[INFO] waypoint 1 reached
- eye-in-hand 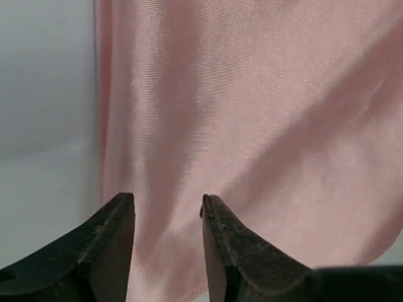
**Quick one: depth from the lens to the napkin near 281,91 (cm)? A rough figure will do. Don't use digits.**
Twenty centimetres.

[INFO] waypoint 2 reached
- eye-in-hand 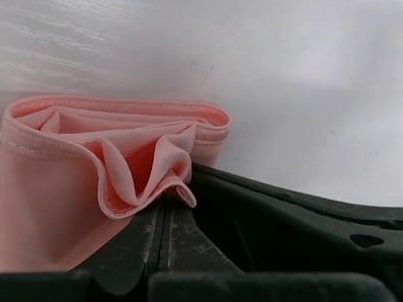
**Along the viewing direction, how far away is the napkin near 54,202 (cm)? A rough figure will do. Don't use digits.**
Twelve centimetres.

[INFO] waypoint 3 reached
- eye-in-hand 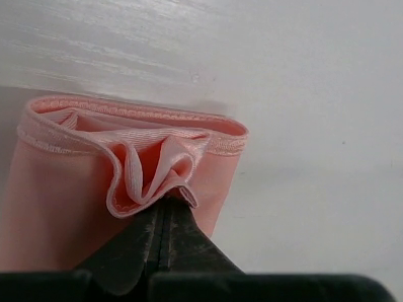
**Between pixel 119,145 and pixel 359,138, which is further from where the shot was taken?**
Pixel 359,138.

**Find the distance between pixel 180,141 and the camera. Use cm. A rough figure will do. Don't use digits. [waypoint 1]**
Nineteen centimetres.

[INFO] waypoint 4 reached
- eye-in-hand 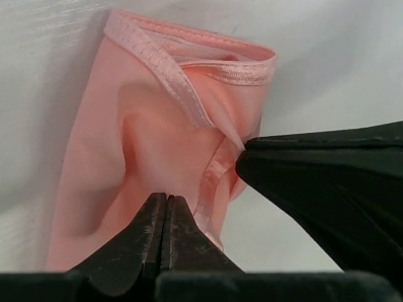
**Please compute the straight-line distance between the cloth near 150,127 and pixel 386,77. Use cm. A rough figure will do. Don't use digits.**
Eighteen centimetres.

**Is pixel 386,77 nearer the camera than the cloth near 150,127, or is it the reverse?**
The cloth near 150,127.

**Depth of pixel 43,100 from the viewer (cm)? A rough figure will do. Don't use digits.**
Fourteen centimetres.

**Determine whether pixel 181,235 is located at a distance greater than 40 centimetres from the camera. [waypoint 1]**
No.

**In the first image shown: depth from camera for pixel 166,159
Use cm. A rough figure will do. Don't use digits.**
Nineteen centimetres.

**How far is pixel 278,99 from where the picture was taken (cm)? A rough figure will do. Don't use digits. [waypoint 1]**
Twenty centimetres.

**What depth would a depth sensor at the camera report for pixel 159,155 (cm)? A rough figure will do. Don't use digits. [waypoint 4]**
Fifteen centimetres.

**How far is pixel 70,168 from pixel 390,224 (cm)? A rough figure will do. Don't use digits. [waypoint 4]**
Eleven centimetres.

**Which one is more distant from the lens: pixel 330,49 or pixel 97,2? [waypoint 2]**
Pixel 330,49.

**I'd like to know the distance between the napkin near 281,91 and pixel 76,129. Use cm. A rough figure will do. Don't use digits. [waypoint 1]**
Ten centimetres.

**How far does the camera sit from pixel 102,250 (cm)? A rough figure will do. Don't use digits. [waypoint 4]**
Nine centimetres.

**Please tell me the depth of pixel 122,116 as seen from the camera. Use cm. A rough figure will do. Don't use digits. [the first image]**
Eighteen centimetres.

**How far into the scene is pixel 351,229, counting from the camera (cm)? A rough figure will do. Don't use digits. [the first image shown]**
Twenty-eight centimetres.

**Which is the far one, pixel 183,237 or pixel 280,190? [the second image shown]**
Pixel 280,190.

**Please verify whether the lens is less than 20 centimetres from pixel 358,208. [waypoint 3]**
No.

